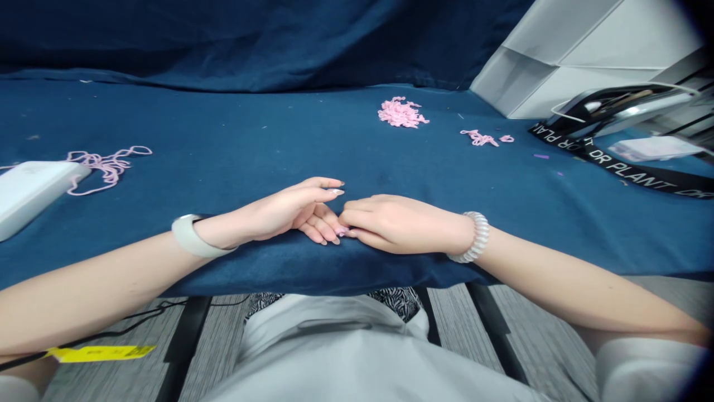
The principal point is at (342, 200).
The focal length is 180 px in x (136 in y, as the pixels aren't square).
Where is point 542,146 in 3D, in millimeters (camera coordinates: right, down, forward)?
(423, -151, 371)

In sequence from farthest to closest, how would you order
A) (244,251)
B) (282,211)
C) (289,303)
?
(289,303), (244,251), (282,211)

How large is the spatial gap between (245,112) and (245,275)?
1.473ft

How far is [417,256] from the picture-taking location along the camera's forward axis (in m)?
0.202

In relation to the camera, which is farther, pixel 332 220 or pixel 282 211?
pixel 332 220

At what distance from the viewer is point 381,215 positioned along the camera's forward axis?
0.548 feet

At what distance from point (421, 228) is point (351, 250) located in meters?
0.089

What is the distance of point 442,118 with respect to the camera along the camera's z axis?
1.410 feet

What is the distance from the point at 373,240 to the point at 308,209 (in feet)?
0.280

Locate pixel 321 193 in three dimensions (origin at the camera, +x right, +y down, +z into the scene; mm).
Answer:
(-19, -8, 159)

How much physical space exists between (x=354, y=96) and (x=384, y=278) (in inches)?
23.23

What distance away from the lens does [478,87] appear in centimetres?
52.8

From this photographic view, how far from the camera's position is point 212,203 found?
24.8 centimetres

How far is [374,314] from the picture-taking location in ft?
0.909

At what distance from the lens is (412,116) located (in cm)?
41.6

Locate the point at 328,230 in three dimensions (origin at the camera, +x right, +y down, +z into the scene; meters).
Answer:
(-0.016, 0.045, 0.196)

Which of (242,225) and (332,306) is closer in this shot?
(242,225)

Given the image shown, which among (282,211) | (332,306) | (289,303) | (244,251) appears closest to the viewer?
(282,211)

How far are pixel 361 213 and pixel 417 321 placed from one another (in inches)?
12.89

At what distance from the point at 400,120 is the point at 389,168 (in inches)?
7.90

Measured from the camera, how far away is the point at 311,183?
0.663 ft

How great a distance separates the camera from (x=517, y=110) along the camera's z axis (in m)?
0.428
